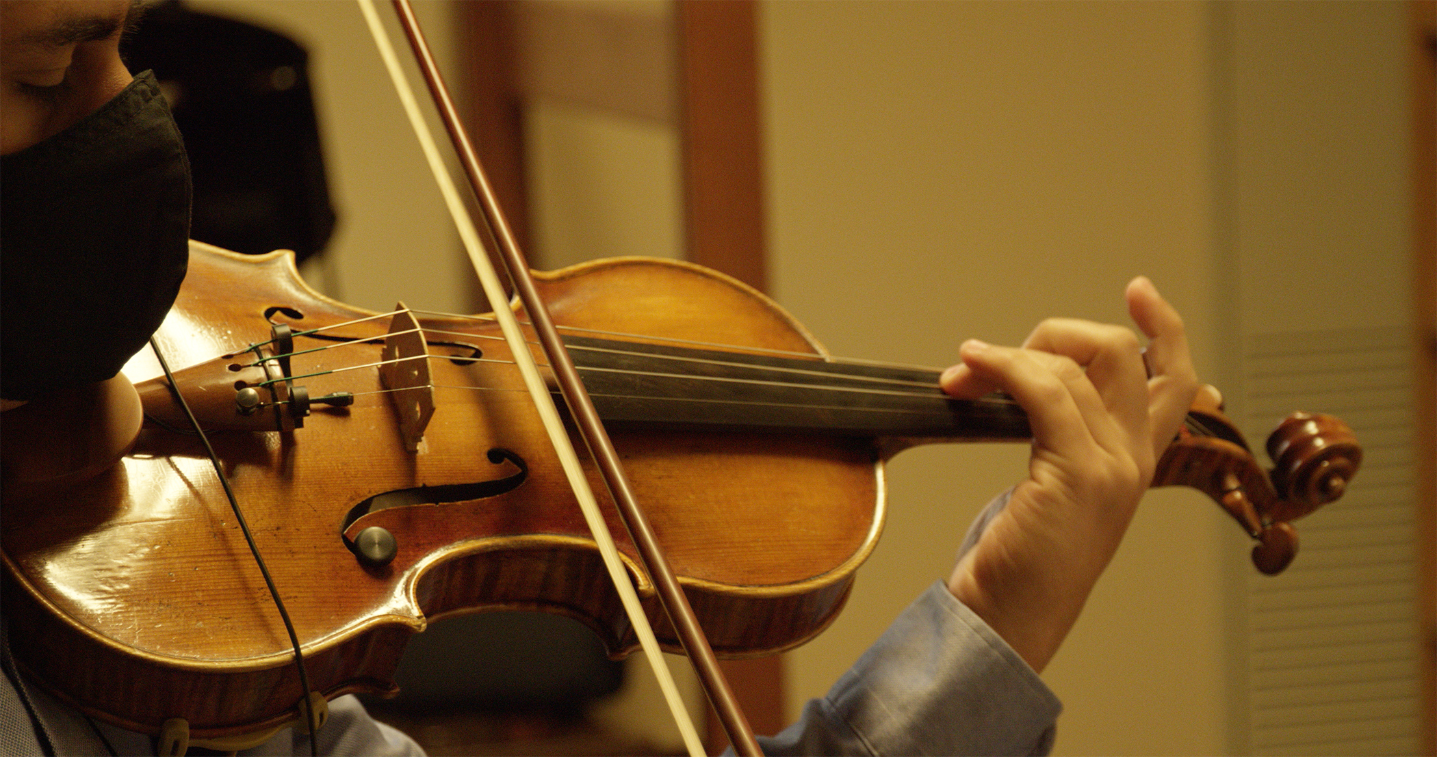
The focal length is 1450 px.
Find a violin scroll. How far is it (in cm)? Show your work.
Position in the image: (1256, 490)
Opposite edges: (1158, 464), (1349, 480)
Apparent size = √((1349 − 1158)² + (480 − 464)²) = 192 px
True size ≈ 7.7 cm
Depth = focal length × true size ÷ apparent size = 1450 × 7.7 ÷ 192 = 58.2 cm
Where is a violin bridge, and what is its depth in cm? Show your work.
Position in the image: (408, 377)
Opposite edges: (399, 303), (415, 451)
Apparent size = √((415 − 399)² + (451 − 303)²) = 149 px
True size ≈ 4.4 cm
Depth = focal length × true size ÷ apparent size = 1450 × 4.4 ÷ 149 = 42.8 cm
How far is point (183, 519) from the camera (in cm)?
38.3
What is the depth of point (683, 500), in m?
0.466
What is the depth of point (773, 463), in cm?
49.4
